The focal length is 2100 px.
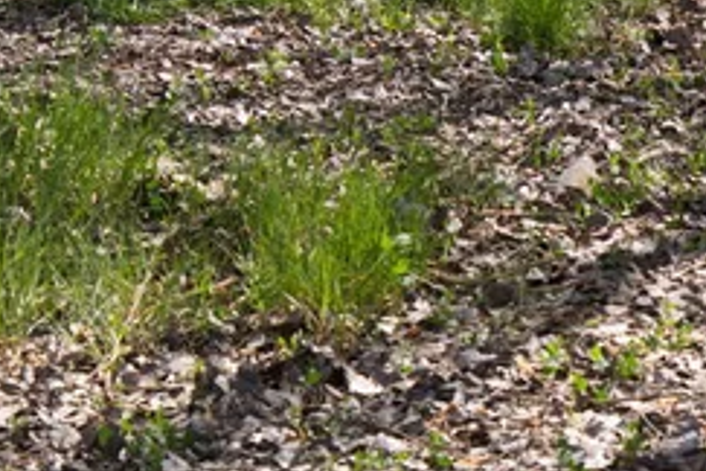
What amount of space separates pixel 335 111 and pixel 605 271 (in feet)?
5.08

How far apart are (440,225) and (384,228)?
1.76ft

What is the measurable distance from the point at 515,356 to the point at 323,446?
2.44 ft

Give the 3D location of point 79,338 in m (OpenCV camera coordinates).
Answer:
(-0.78, 0.29, 6.10)

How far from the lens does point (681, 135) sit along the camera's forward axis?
777 cm

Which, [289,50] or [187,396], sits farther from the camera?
[289,50]

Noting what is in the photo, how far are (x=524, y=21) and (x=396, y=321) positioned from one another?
261 cm

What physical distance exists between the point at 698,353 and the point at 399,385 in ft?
2.87

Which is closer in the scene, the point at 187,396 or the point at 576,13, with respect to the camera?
the point at 187,396

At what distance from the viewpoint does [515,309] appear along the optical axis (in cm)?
640

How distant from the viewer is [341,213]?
250 inches

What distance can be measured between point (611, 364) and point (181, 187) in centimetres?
165

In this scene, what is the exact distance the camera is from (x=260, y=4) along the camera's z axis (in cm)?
879

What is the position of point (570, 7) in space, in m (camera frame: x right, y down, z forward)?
(0.90, -0.94, 8.65)

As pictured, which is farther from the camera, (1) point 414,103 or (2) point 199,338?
(1) point 414,103

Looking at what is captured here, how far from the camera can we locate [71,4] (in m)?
8.79

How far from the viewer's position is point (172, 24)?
8579 millimetres

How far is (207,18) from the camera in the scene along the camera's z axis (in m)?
8.66

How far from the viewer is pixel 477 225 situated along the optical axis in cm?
697

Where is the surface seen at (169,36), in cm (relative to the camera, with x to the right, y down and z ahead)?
(-73, -80, 846)

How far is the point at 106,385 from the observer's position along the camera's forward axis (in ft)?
19.4
